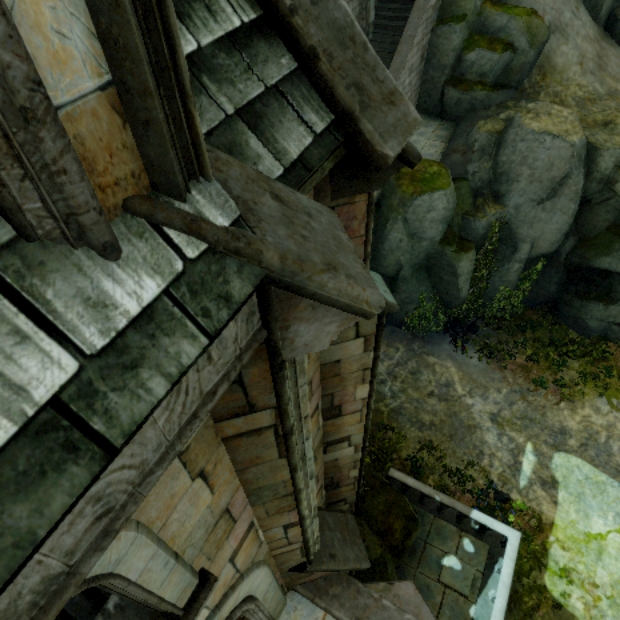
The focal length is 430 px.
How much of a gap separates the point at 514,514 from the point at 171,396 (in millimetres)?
15450

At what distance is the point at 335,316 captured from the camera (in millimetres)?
2406

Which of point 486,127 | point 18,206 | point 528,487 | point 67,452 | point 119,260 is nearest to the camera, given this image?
point 18,206

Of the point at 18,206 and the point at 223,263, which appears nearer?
the point at 18,206

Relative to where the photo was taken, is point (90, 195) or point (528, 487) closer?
point (90, 195)

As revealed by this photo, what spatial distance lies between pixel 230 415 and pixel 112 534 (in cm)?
128

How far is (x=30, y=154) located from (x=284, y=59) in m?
2.72

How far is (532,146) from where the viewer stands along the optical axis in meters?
14.6

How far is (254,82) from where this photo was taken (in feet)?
10.1

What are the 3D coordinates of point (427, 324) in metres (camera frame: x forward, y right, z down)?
(19.05, 5.11, 0.59)

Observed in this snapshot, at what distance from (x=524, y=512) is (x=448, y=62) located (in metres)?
17.7

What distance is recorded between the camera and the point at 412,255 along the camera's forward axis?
1667 centimetres

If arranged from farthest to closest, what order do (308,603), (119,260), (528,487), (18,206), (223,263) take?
(528,487), (308,603), (223,263), (119,260), (18,206)

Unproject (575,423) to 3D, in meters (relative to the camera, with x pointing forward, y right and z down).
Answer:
(16.40, 9.76, 4.14)

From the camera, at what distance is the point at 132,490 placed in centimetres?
176

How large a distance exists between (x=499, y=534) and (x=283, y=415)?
12699 millimetres

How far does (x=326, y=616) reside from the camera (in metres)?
7.73

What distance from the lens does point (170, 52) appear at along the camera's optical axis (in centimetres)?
139

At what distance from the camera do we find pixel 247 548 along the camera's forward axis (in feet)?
15.4

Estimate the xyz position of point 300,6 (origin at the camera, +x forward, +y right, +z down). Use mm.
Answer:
(3200, -77, -2345)

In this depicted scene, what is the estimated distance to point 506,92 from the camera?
18.4 meters

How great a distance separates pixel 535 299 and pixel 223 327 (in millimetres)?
20380

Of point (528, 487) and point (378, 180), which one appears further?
point (528, 487)
